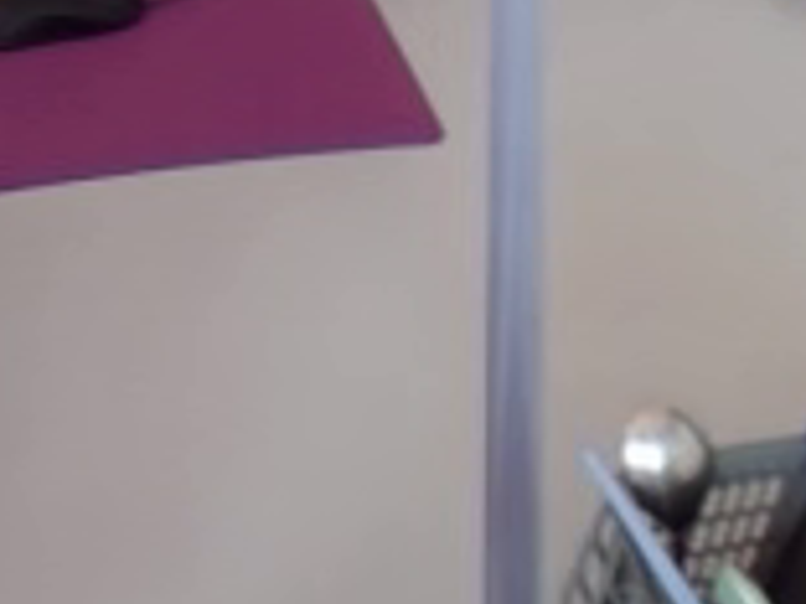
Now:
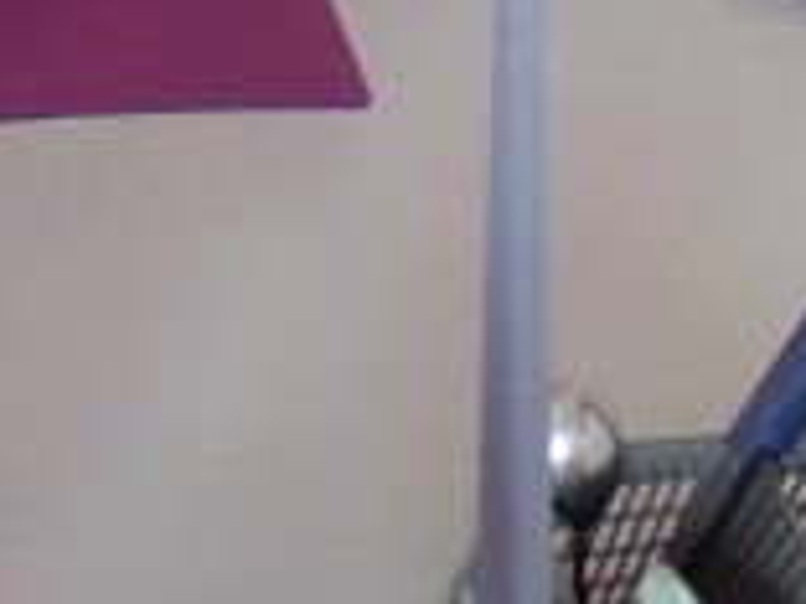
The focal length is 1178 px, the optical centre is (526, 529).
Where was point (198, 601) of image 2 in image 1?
out of view
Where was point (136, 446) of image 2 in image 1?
[251, 481]
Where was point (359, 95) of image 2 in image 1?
[431, 130]
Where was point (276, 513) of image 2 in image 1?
[388, 536]
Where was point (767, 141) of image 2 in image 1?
out of view
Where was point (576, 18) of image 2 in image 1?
[633, 38]
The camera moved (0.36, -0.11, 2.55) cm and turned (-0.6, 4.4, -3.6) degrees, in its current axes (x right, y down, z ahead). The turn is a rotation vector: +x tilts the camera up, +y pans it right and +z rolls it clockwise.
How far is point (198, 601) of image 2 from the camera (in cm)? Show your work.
In image 1: out of view, so can't triangulate
Estimated depth ≈ 39.1 cm
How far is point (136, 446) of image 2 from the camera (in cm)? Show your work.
In image 1: (251, 481)
Lens distortion: too large to triangulate
Estimated depth ≈ 42.6 cm
